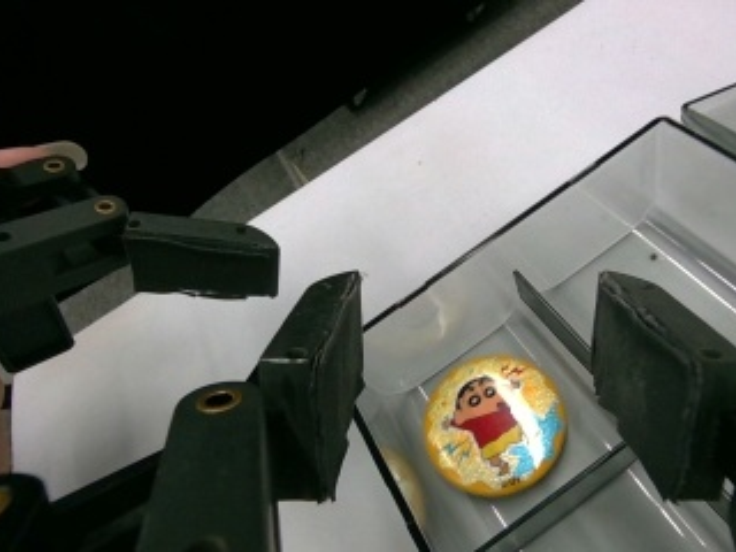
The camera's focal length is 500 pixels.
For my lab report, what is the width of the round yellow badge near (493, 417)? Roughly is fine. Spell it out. Four centimetres.
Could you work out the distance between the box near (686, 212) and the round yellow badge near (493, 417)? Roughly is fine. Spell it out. Nine centimetres.
